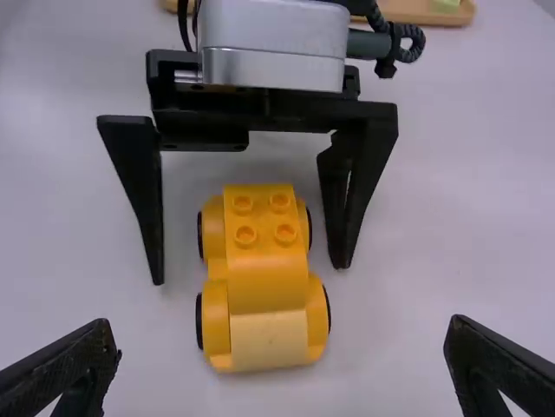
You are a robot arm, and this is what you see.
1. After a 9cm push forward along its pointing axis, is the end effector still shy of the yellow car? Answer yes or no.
no
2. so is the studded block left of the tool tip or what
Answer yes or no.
yes
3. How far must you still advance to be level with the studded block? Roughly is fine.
6cm
